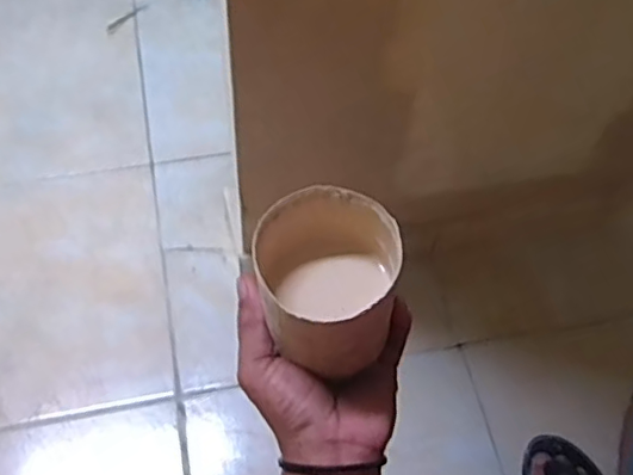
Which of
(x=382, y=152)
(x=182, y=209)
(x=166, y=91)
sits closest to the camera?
(x=382, y=152)

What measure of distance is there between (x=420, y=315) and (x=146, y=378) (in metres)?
0.388

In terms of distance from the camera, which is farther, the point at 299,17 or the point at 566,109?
the point at 566,109

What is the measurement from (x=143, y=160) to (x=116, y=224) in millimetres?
122

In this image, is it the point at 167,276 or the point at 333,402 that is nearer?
the point at 333,402

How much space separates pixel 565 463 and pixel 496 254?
0.335 metres

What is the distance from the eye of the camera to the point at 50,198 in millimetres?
1078

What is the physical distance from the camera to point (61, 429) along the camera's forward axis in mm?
894

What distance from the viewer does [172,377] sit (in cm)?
94.1

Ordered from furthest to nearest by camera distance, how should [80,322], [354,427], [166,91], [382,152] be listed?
[166,91]
[80,322]
[382,152]
[354,427]

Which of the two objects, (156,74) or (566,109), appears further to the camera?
(156,74)

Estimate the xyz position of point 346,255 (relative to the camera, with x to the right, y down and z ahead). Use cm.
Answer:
(2.0, 1.2, 44.9)

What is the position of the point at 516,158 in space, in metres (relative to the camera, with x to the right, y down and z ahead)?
(0.266, -0.105, 0.904)

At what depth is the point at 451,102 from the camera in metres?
0.801

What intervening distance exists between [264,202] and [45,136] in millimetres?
506

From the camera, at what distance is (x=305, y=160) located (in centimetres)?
81.4

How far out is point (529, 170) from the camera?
932 mm

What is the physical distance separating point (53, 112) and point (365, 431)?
3.062ft

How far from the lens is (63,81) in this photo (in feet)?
3.930

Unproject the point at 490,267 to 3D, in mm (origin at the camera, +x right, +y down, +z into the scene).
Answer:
(273, 48, 1066)

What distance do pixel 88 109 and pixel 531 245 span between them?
77.1 cm

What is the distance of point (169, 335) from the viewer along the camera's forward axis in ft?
3.176

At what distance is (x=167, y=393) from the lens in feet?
3.046
